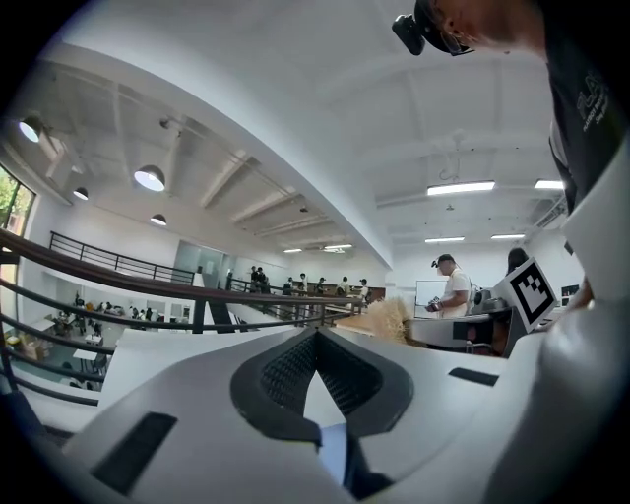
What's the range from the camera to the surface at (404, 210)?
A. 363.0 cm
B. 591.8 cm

A

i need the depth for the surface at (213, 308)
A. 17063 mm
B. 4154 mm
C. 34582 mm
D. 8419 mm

B

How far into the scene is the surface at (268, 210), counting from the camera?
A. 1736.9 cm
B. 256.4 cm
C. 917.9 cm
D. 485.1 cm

D

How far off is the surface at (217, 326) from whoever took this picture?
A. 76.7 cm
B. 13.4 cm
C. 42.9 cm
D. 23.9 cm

A

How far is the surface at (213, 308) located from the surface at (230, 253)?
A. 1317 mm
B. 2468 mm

B

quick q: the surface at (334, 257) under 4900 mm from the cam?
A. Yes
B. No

B

